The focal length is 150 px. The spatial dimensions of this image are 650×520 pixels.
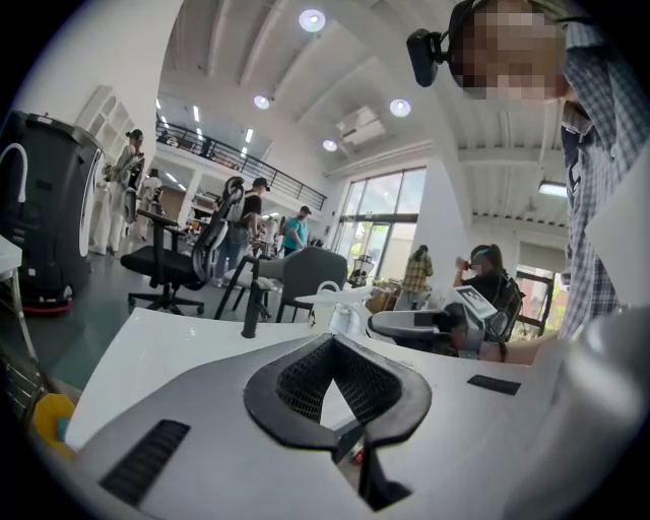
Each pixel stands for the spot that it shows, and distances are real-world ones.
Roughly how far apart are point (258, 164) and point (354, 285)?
5570mm

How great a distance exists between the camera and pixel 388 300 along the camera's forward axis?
317.3 centimetres

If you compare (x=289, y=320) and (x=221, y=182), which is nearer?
(x=289, y=320)

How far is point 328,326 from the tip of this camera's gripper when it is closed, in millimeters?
513

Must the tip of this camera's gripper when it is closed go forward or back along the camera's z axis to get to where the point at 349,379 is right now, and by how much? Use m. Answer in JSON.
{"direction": "back", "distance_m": 0.025}

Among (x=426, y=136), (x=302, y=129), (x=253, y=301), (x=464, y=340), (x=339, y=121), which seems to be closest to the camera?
(x=464, y=340)

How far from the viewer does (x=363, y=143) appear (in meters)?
5.001

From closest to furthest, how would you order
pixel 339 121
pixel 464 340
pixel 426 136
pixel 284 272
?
pixel 464 340
pixel 284 272
pixel 426 136
pixel 339 121

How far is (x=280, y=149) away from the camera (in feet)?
16.988

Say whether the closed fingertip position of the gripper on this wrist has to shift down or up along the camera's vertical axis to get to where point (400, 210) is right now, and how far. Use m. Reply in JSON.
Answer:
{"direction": "up", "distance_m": 1.575}

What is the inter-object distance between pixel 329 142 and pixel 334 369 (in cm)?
632.0

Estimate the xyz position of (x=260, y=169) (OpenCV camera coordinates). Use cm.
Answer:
(-259.6, -346.2, 505.2)

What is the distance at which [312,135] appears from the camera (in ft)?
17.807

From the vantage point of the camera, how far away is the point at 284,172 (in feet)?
18.197

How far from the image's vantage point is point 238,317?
50.84 inches

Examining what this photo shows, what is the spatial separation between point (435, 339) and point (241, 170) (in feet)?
21.314

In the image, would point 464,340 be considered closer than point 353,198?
Yes

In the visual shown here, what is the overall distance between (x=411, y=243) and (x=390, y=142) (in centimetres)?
359.0

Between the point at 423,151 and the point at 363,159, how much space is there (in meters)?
2.099

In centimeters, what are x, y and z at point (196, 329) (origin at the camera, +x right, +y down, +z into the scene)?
(-37.8, 19.8, 33.7)

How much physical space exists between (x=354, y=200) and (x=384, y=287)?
3.837 m

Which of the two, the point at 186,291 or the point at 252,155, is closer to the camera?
the point at 186,291

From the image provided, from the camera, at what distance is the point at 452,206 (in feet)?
9.580

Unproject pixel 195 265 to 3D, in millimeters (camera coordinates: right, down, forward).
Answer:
(-808, 31, 761)

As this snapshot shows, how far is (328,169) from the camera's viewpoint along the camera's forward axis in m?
6.368

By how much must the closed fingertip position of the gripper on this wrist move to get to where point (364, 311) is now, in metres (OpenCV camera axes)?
(0.043, 0.021, 0.105)

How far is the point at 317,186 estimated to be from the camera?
6351mm
